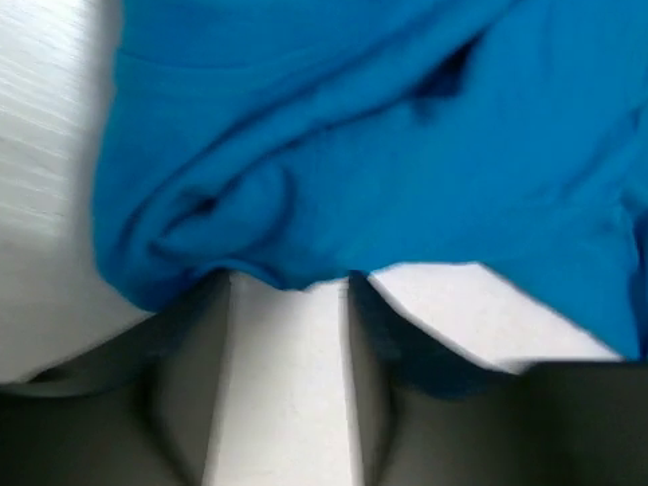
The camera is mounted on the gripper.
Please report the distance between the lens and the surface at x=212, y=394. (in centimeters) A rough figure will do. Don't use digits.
fourteen centimetres

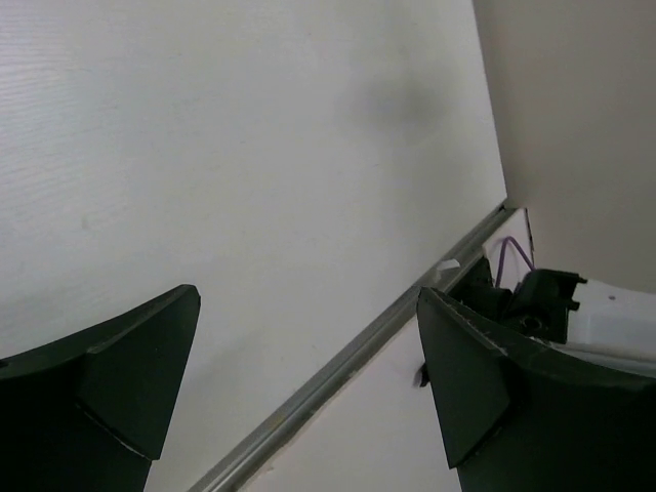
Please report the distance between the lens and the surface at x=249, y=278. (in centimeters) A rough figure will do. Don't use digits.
thirty-three centimetres

